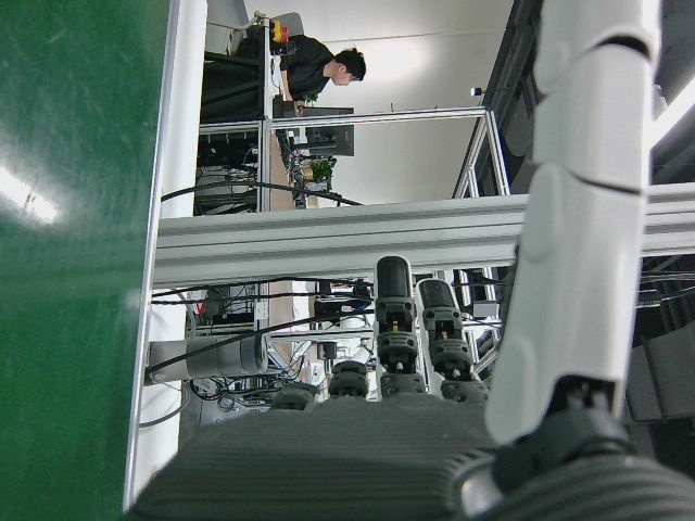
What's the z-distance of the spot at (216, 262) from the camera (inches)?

Approx. 18.0 inches

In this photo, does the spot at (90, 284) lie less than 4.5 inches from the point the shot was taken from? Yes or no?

No

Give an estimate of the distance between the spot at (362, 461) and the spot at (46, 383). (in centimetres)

Approx. 16.4 centimetres

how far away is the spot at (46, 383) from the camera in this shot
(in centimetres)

Approx. 19.2 centimetres

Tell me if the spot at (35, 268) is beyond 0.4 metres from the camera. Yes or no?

No

